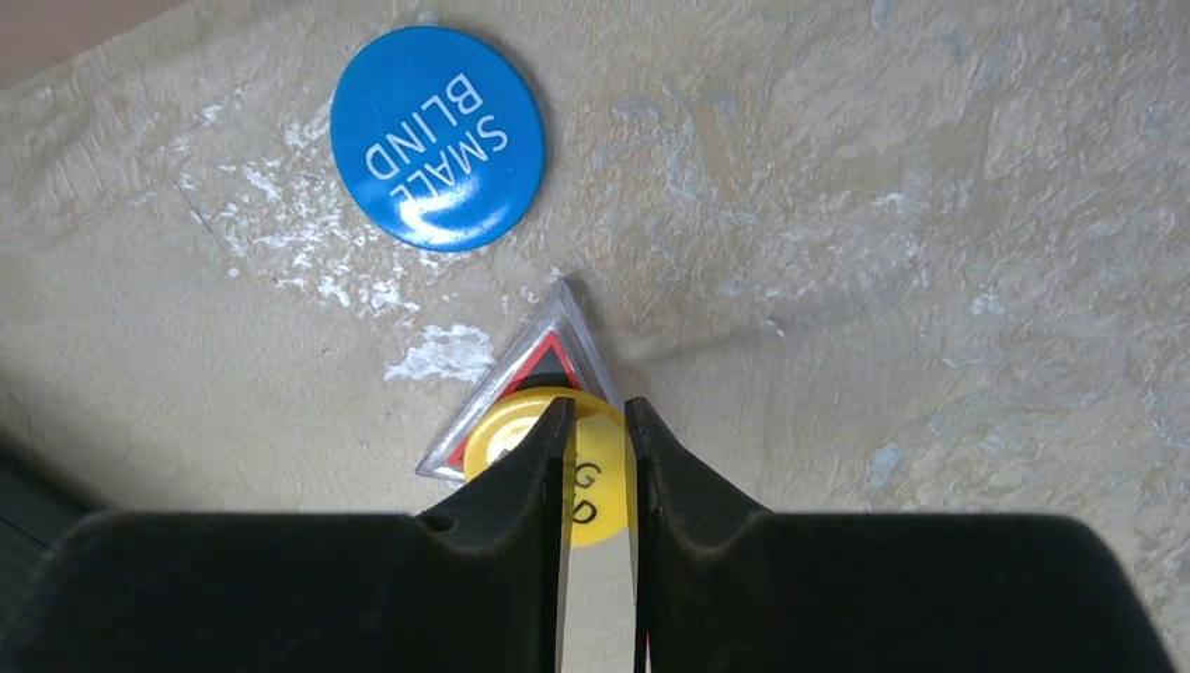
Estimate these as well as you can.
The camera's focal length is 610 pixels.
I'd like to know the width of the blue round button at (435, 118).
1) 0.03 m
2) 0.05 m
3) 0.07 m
2
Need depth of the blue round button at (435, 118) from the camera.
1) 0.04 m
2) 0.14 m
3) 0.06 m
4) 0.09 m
2
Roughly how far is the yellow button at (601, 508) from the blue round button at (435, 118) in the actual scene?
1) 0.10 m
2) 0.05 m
1
